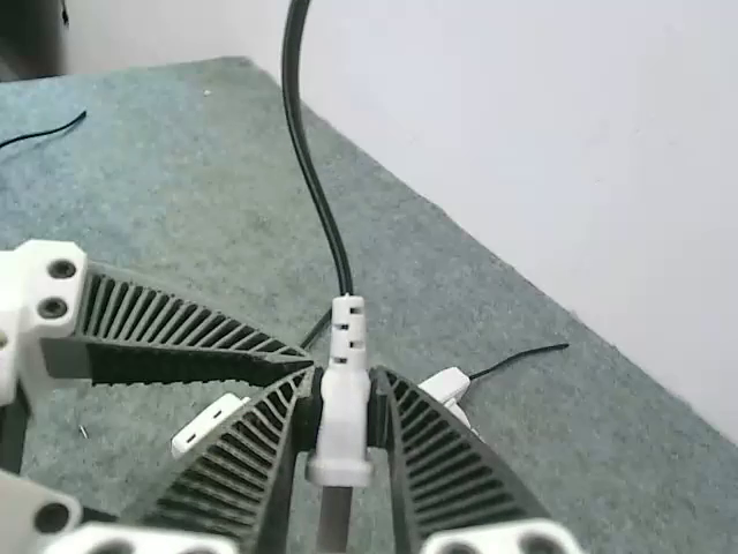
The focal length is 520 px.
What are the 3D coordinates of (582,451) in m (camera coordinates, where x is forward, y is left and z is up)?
(0.401, -0.155, -0.133)

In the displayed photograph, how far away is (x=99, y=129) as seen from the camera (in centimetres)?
51.7

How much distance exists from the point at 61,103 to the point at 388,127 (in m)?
0.338

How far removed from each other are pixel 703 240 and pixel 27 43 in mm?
1496

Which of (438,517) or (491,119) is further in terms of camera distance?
(491,119)

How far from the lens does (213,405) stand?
334 mm

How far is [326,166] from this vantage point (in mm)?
570

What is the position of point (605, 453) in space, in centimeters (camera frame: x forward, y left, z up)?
(40.7, -17.5, -13.6)

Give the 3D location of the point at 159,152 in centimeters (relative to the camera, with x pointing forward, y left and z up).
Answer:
(51.5, 21.8, 12.3)

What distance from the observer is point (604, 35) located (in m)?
0.406

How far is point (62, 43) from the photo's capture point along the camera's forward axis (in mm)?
1116

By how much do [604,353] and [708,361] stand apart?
3.18 inches

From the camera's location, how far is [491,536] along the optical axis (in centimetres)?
7.5

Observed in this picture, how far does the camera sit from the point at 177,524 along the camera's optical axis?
0.245 feet

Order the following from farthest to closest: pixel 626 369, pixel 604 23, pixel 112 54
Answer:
pixel 112 54 → pixel 626 369 → pixel 604 23

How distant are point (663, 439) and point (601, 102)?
28.1 cm

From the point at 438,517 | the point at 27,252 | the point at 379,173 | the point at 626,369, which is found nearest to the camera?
the point at 438,517

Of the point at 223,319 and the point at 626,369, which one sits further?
the point at 626,369

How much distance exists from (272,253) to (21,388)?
346 millimetres

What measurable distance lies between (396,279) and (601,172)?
0.652 ft

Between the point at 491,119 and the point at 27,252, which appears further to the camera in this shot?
the point at 491,119

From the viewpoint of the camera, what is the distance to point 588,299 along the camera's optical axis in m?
0.494

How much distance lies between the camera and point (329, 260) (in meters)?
0.472
